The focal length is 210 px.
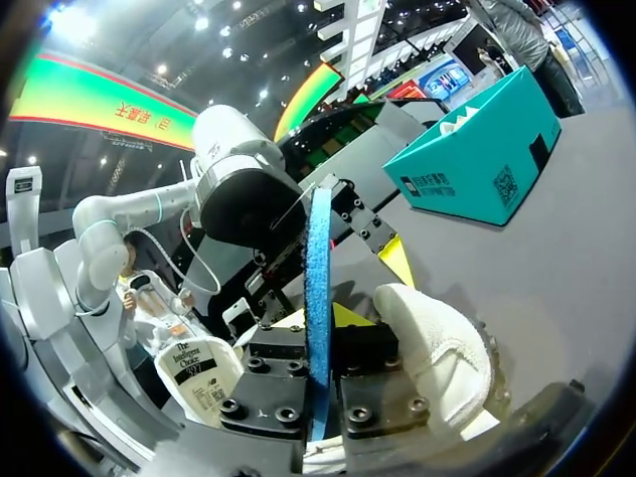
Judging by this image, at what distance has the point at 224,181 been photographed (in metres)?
0.13

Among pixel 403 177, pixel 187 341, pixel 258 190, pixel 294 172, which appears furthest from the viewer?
pixel 294 172

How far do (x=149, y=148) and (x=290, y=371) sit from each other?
648.9cm

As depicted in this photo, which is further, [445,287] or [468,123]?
[445,287]

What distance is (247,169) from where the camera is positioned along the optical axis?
13.3cm

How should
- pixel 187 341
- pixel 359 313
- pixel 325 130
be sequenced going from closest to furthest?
pixel 187 341, pixel 359 313, pixel 325 130

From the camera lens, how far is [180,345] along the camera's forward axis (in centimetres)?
10.7

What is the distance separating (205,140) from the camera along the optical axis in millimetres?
229

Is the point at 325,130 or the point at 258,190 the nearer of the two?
the point at 258,190

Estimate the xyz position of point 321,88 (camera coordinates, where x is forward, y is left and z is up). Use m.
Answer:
(5.487, -0.093, 4.699)

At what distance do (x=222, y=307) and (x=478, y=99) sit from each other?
130.09 inches

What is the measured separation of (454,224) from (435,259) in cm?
8.3

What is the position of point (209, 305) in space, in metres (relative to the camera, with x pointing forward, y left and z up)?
(2.820, 1.630, -1.024)

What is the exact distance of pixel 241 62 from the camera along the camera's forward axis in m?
4.03

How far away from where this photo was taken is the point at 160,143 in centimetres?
419.4

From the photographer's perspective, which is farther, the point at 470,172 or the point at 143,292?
the point at 143,292

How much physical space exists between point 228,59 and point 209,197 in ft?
20.56

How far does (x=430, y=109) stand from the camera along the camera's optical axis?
2123 millimetres

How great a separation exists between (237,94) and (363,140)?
194.19 inches

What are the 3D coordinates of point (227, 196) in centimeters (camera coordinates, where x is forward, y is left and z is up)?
(13.7, 6.3, 2.8)

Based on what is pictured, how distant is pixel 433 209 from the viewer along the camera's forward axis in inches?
16.15

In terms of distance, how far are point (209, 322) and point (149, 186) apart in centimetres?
493.5

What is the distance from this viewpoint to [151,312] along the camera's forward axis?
806 millimetres
